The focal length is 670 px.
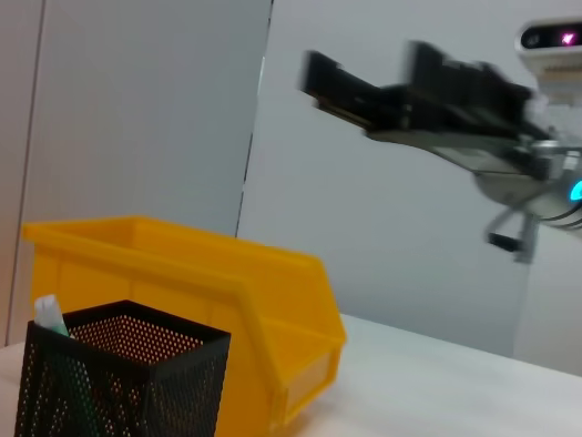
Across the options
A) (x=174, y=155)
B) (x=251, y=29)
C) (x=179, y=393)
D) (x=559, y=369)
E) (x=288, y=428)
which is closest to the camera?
(x=179, y=393)

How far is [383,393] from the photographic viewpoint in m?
0.621

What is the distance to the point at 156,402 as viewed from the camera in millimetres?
299

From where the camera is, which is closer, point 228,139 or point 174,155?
point 174,155

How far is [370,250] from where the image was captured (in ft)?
3.100

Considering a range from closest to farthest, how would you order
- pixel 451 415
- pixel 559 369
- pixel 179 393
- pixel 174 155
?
pixel 179 393 < pixel 451 415 < pixel 174 155 < pixel 559 369

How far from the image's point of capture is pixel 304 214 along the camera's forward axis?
95.5cm

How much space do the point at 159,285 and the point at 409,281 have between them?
1.795 ft

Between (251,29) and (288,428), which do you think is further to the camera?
(251,29)

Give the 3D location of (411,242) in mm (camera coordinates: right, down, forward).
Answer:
(167, 33, 934)

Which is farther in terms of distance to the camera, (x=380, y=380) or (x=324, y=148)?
(x=324, y=148)

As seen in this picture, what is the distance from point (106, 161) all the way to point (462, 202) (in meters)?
0.485

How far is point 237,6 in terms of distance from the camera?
2.762 ft

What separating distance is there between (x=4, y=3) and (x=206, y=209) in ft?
1.322

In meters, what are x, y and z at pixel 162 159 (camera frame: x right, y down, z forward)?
(-0.143, -0.066, 0.752)

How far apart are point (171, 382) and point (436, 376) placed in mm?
443

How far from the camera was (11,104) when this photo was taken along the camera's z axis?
54.0cm

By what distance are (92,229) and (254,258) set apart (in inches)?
5.31

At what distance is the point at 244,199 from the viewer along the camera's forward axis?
966 millimetres

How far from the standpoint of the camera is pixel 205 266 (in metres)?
0.586

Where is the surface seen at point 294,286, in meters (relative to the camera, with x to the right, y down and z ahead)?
(0.003, 0.057, 0.558)

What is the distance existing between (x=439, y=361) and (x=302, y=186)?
12.83 inches

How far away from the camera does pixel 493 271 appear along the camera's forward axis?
92.0 centimetres
